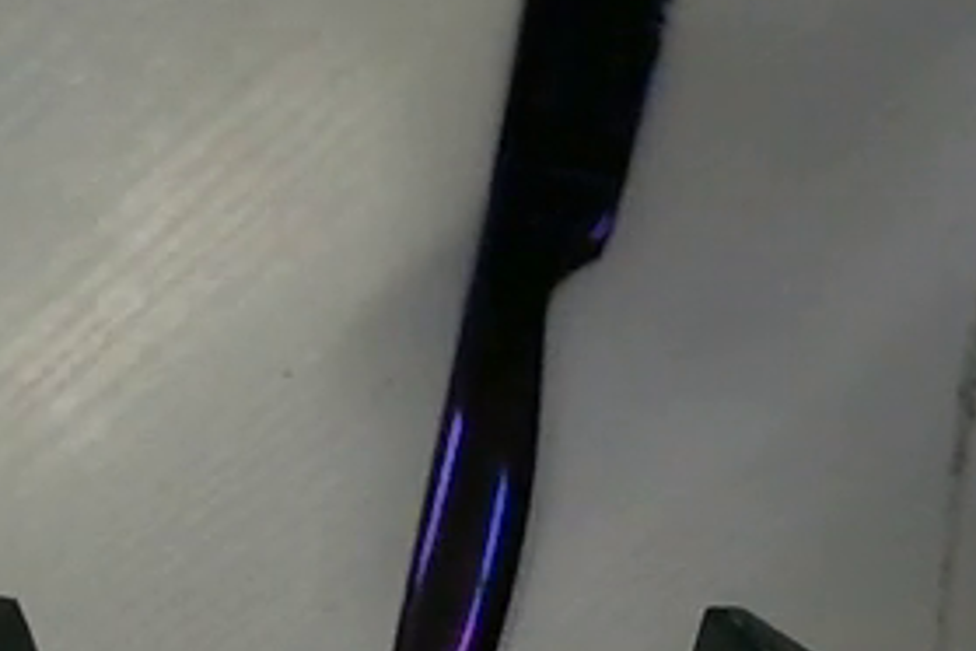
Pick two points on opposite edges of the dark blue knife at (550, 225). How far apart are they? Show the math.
Actual size ≈ 1.8 cm
Opposite edges: (488, 213), (608, 237)
Size in pixels = √((608 − 488)² + (237 − 213)²) = 122 px
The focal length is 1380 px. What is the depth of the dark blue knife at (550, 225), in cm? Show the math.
Distance from the camera = focal length × actual size / size in pixels = 1380 × 1.8 / 122 = 20.4 cm
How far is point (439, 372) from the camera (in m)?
0.214
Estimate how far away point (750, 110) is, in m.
0.194
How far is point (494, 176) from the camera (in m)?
0.201
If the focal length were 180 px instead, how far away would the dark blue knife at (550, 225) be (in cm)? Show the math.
Distance from the camera = focal length × actual size / size in pixels = 180 × 1.8 / 122 = 2.7 cm
